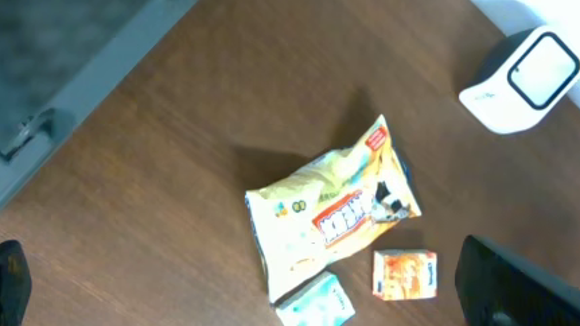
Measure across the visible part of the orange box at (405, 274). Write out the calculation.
Physical size ≈ 5.7 cm
Opposite edges: (405, 251), (405, 299)
Apparent size = 299 - 251 = 48 px
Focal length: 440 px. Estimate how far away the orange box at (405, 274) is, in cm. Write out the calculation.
Depth = focal length * physical size / apparent size = 440 * 5.7 / 48 = 52.2 cm
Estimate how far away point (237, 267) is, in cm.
48.1
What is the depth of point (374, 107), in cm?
55.9
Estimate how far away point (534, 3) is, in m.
0.574
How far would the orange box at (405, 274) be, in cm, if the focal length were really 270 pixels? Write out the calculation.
Depth = focal length * physical size / apparent size = 270 * 5.7 / 48 = 32.1 cm
